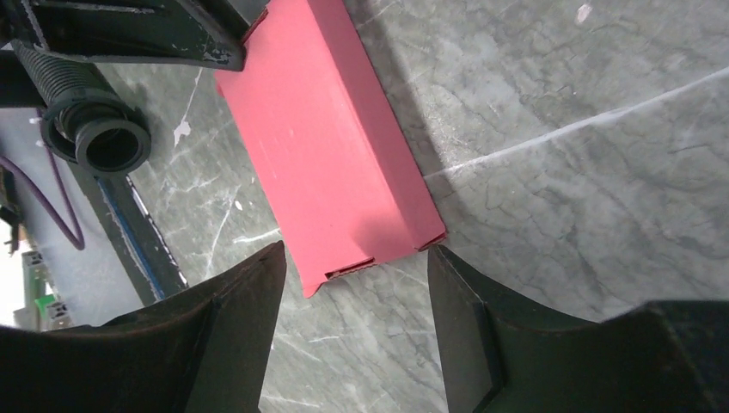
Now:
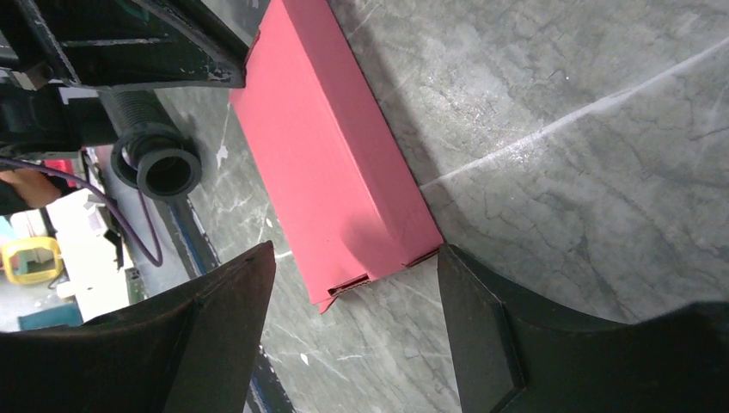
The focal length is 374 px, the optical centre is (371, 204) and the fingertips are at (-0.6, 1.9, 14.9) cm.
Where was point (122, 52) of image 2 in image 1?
[101, 18]
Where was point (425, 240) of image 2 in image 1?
[431, 228]
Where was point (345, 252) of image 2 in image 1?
[349, 238]
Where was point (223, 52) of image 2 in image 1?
[225, 33]
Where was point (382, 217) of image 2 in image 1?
[398, 207]
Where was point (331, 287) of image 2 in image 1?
[329, 271]
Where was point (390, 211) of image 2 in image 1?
[405, 202]
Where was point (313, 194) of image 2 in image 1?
[314, 178]
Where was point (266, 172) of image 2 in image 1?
[258, 156]
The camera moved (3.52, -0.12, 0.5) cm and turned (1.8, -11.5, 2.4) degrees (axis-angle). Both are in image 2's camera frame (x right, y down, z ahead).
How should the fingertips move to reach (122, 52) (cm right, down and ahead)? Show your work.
In image 1: (101, 18)
Lens distortion: small
Corrected for the turn = (101, 18) rotated by (-1.8, 11.5, -2.4) degrees = (199, 61)
Shift in x = 199 − 122 = 77 px
Pixels from centre = 199 − 371 = -172 px
Depth = (focal length × move right − pixels from centre × move ahead) / shift = (374 × 3.52 − (-172) × 0.5) / 77 = (1316.48 − (-86)) / 77 = 1402.48 / 77 = 18.2 cm
Right of the camera = (x − centre x) × depth / focal length = (122 − 371) × 18.2 / 374 = -12.1 cm
Down from the camera = (y − centre y) × depth / focal length = (52 − 204) × 18.2 / 374 = -7.4 cm
Offset = (right, down, depth) − fingertips = (-12.1, -7.4, 18.2) − (-0.6, 1.9, 14.9) = (-11.5, -9.3, 3.3) cm
Between the fingers? no
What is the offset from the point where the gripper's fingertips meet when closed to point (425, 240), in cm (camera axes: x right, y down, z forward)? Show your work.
In image 1: (431, 228)
Lens distortion: small
Corrected for the turn = (431, 228) rotated by (-1.8, 11.5, -2.4) degrees = (513, 237)
Shift in x = 513 − 425 = 88 px
Pixels from centre = 513 − 371 = 142 px
Depth = (focal length × move right − pixels from centre × move ahead) / shift = (374 × 3.52 − 142 × 0.5) / 88 = (1316.48 − 71) / 88 = 1245.48 / 88 = 14.2 cm
Right of the camera = (x − centre x) × depth / focal length = (425 − 371) × 14.2 / 374 = 2.1 cm
Down from the camera = (y − centre y) × depth / focal length = (240 − 204) × 14.2 / 374 = 1.4 cm
Offset = (right, down, depth) − fingertips = (2.1, 1.4, 14.2) − (-0.6, 1.9, 14.9) = (2.7, -0.5, -0.7) cm
Between the fingers? maybe
